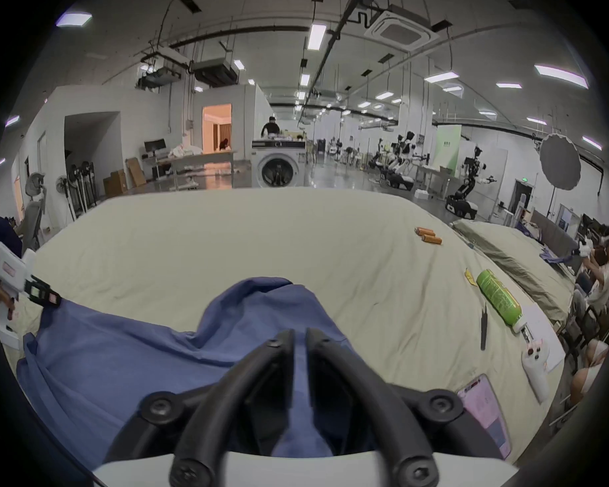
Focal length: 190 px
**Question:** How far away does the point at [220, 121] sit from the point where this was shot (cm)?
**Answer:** about 594cm

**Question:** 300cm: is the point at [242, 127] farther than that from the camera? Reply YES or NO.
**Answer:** YES

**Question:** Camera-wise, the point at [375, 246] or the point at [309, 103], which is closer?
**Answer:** the point at [375, 246]

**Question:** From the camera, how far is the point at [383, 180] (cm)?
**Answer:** about 519cm

